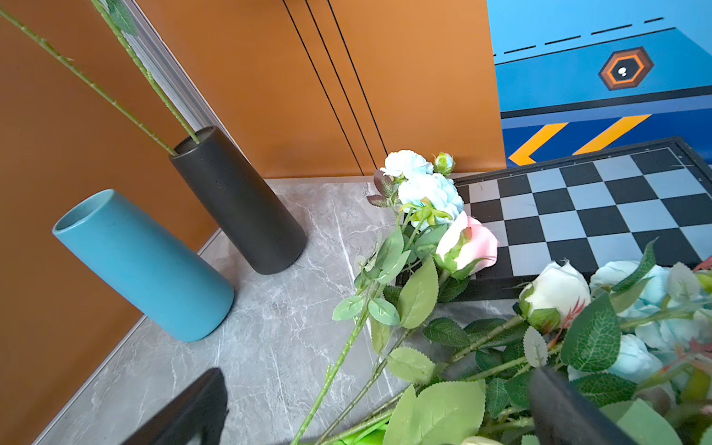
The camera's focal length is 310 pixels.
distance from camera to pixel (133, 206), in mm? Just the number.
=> 398
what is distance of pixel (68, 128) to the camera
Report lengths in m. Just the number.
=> 0.547
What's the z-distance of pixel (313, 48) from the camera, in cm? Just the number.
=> 47.9
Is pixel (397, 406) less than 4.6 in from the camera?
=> No.
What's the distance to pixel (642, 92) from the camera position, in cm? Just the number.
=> 32.5
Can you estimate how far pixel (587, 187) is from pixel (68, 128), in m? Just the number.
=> 0.777
